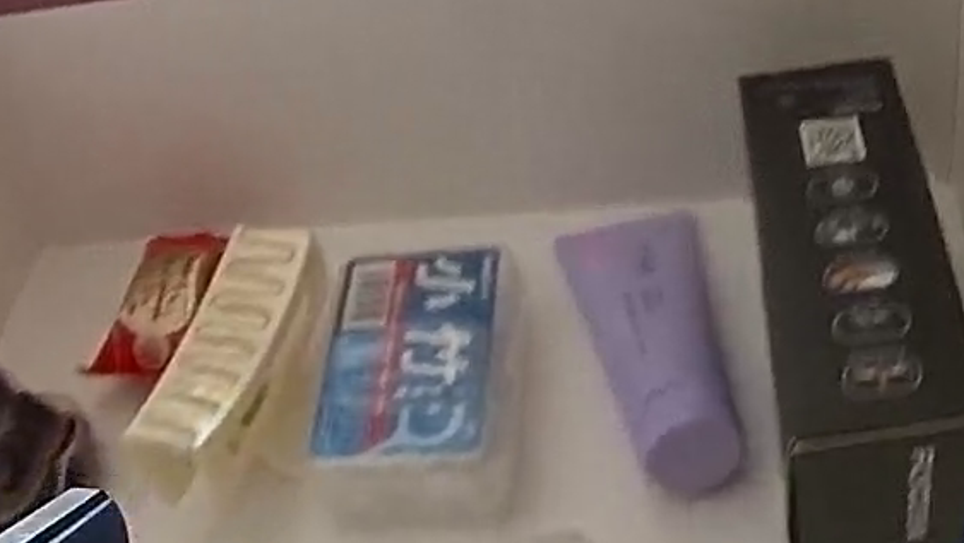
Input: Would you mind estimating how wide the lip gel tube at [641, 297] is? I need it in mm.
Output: I'd put it at 33 millimetres.
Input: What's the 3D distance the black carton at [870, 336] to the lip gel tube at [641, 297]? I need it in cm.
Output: 11.1 centimetres
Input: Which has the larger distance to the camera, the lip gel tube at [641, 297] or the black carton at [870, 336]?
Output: That would be the lip gel tube.
